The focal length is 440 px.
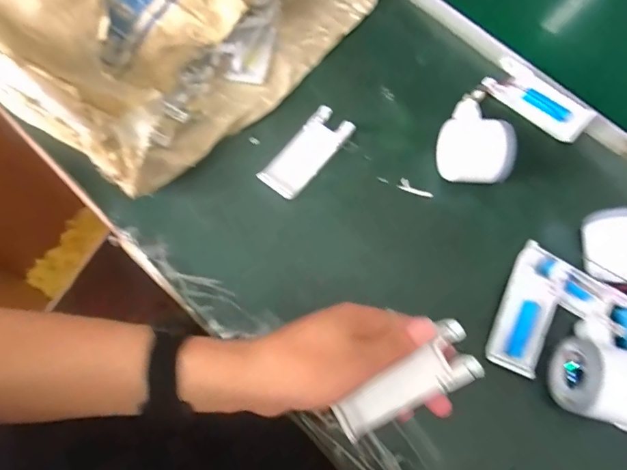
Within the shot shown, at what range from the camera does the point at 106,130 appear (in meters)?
0.385

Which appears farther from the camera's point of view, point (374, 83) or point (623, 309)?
point (374, 83)

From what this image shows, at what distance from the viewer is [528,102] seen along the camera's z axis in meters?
0.458

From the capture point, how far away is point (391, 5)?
0.506m

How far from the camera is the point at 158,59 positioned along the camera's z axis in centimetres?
42.6

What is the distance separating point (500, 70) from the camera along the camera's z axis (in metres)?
0.474

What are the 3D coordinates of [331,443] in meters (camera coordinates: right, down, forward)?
(0.015, 0.168, 0.355)

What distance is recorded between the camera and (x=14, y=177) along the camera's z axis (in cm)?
102.5

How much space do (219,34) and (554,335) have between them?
408 millimetres

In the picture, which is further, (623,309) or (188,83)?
(188,83)

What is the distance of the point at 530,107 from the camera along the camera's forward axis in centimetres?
45.6

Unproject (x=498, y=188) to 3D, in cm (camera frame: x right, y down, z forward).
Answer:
(18.3, -4.6, 43.5)

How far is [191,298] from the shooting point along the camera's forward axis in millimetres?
394

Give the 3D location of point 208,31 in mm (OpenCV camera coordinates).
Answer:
(-95, -183, 397)

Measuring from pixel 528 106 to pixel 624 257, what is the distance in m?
0.176

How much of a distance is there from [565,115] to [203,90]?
14.78 inches

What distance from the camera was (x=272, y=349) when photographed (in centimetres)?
27.3

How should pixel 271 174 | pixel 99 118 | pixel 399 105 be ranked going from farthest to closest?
pixel 399 105, pixel 271 174, pixel 99 118

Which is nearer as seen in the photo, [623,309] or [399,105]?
[623,309]

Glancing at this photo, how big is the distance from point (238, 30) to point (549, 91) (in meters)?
0.331

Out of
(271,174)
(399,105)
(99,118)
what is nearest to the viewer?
(99,118)

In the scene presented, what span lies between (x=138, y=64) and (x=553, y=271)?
1.414ft

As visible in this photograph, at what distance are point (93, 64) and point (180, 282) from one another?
0.710 feet
